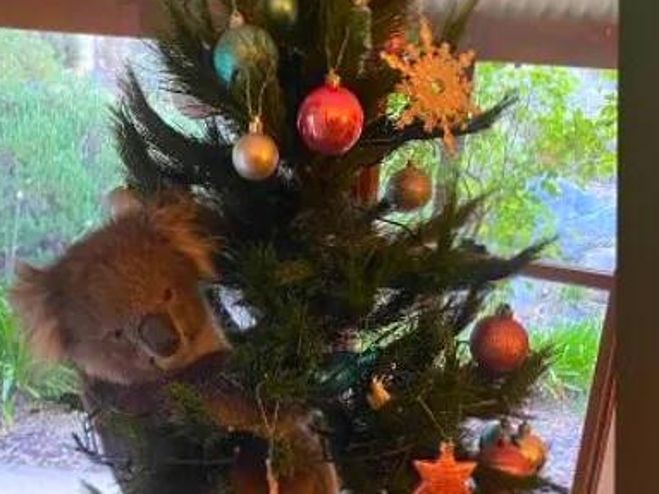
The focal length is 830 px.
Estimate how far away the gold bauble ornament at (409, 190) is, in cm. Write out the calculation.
Endpoints: (412, 161), (412, 211)
Actual size ≈ 4.6 cm
Size in pixels = 211 - 161 = 50 px
Distance from the camera = focal length * actual size / size in pixels = 830 * 4.6 / 50 = 76.4 cm
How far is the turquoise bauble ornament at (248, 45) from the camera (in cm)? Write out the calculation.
Endpoints: (261, 27), (225, 84)
Actual size ≈ 5.5 cm
Size in pixels = sqrt((261 - 225)^2 + (84 - 27)^2) = 67 px
Distance from the camera = focal length * actual size / size in pixels = 830 * 5.5 / 67 = 68.1 cm
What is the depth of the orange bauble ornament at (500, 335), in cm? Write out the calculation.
Endpoints: (481, 318), (520, 367)
Actual size ≈ 5.7 cm
Size in pixels = sqrt((520 - 481)^2 + (367 - 318)^2) = 63 px
Distance from the camera = focal length * actual size / size in pixels = 830 * 5.7 / 63 = 75.1 cm
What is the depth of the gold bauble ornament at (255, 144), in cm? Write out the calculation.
Endpoints: (255, 116), (255, 180)
Actual size ≈ 5.2 cm
Size in pixels = 180 - 116 = 64 px
Distance from the camera = focal length * actual size / size in pixels = 830 * 5.2 / 64 = 67.4 cm
